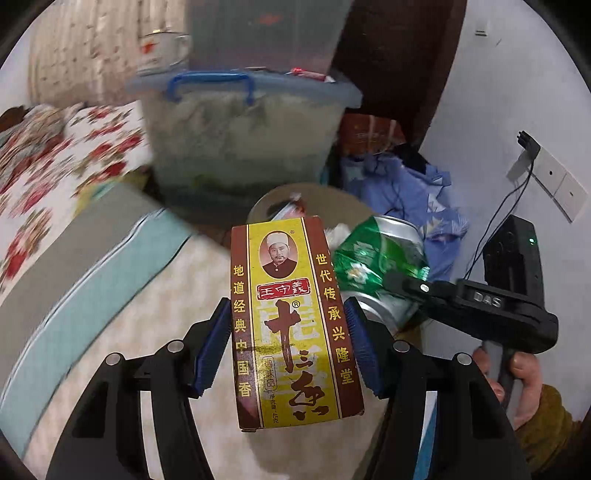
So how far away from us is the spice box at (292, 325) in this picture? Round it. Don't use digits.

Eleven centimetres.

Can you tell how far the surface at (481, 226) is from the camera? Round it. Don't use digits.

Fifty-two centimetres.

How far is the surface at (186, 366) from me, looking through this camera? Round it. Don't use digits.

Seven centimetres.

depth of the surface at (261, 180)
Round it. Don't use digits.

Forty-four centimetres.

